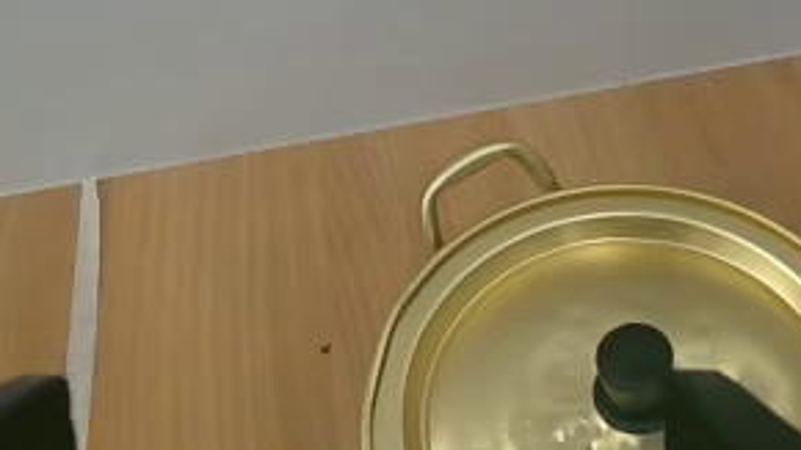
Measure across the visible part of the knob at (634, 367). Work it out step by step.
Physical size ≈ 3.4 cm
Edge pixels: (627, 431), (639, 324)
Size in the image = √((639 - 627)² + (431 - 324)²) = 108 px
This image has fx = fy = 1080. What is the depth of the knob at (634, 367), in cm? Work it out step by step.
Depth = focal length · physical size / size in the image = 1080 · 3.4 / 108 = 34.0 cm
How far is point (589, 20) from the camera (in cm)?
49.1
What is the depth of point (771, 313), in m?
0.358
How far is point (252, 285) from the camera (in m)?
0.472
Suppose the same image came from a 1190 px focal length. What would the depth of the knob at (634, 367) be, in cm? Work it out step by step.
Depth = focal length · physical size / size in the image = 1190 · 3.4 / 108 = 37.5 cm
